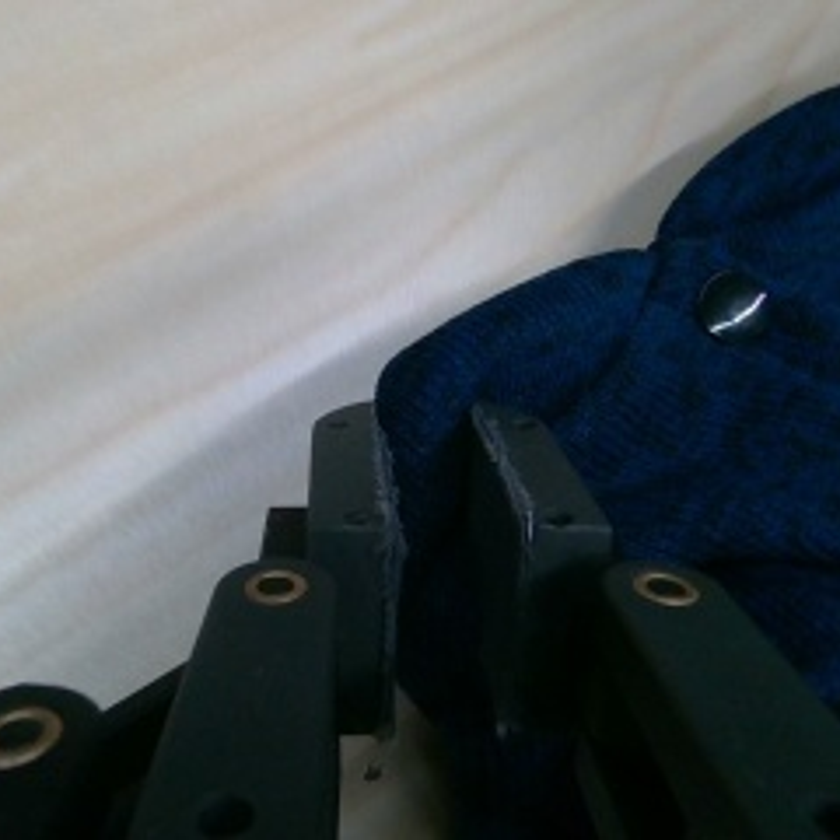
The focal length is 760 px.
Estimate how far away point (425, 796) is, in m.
0.109
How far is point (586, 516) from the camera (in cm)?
7.6
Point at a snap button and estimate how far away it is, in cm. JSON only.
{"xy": [729, 299], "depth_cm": 12.1}
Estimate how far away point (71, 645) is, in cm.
12.1
